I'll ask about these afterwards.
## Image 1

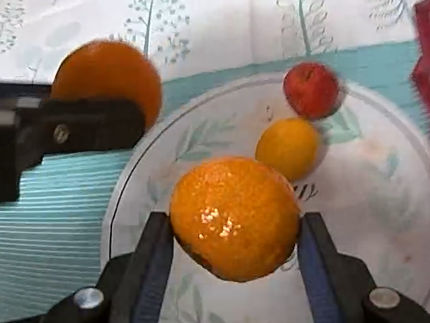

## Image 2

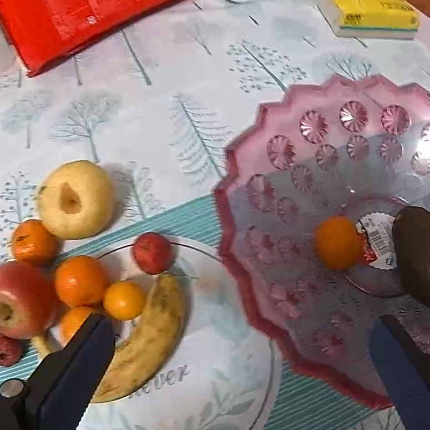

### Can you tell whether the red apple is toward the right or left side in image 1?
right

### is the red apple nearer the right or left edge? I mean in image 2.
left

